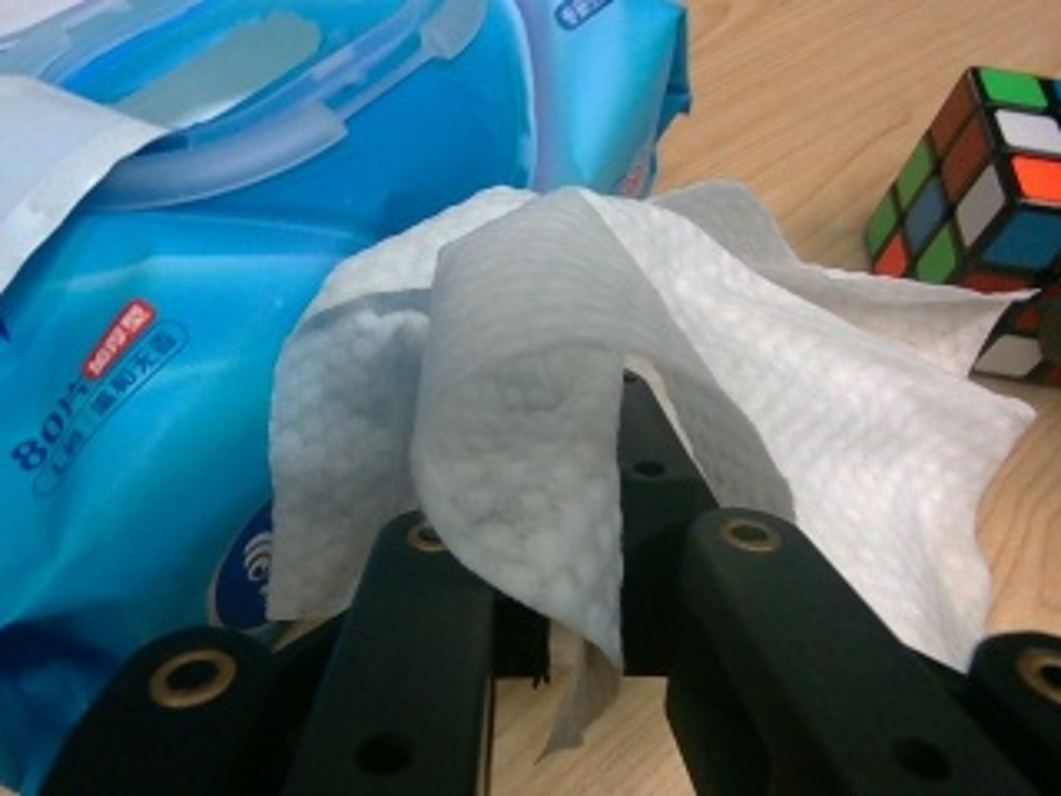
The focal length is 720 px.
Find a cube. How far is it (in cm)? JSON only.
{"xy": [1032, 200], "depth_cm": 15.6}
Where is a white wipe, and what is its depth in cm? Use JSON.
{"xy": [445, 389], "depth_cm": 7.7}
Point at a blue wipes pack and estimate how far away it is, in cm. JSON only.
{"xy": [77, 210], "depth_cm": 10.8}
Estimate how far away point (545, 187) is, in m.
0.144
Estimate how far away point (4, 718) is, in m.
0.091
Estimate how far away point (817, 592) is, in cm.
6.3
